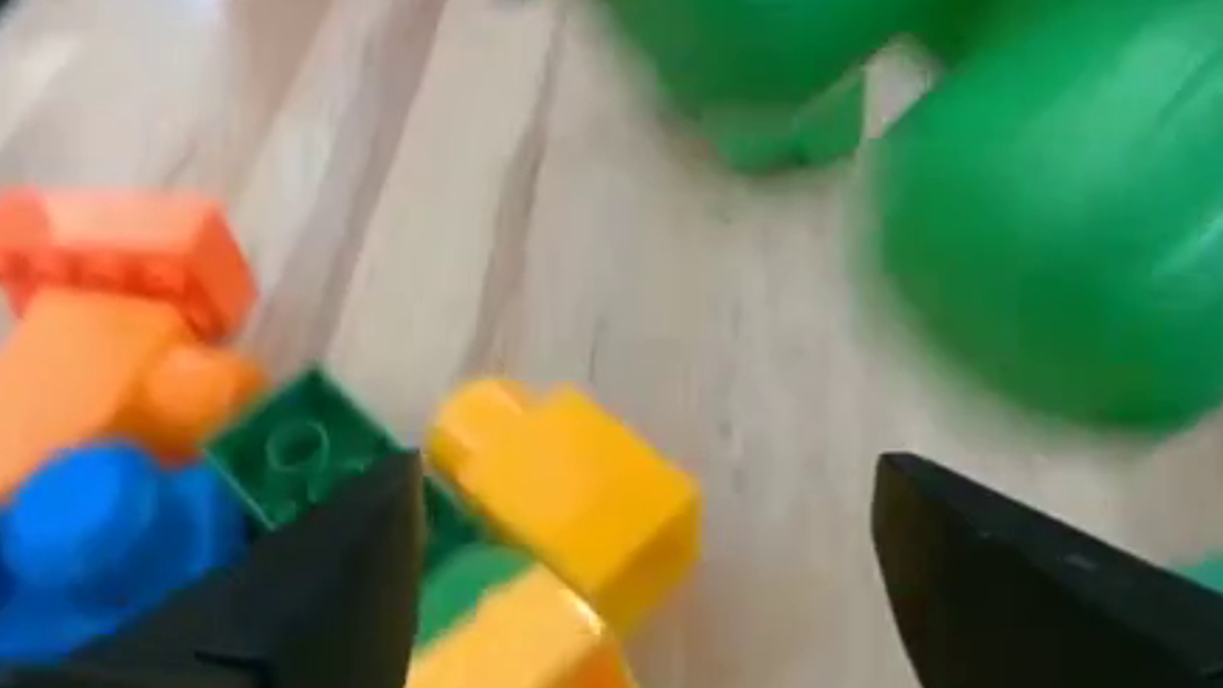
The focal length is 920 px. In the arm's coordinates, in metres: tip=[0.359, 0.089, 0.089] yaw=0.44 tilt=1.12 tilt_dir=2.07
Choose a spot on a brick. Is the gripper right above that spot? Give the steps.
Brick: at (1077, 77)
Spot straight below the gripper: (662, 491)
Error right in the image ≈ 0.025 m
Error up in the image ≈ -0.014 m, after correcting for the viewing angle (in raw pixels, the point is above the landing spot)
Image right, in the arm's axes = (cos(yaw), sin(yaw)) = (cos(0.44), sin(0.44)) = (0.905, 0.426)
Image up, in the arm's axes = (-sin(yaw), cos(yaw)) = (-0.426, 0.905)
Move = error right * image right + error up * image up = 0.025 * (0.905, 0.426) + (-0.014) * (-0.426, 0.905) = (0.029, -0.002) m
Target = tip + move = (0.359, 0.089) + (0.029, -0.002) = (0.388, 0.087) m
Length of the move = sqrt(0.029^2 + (-0.002)^2) = 0.029 m
Lined up (within 0.02 m)? 0.029 >= 0.02, so no
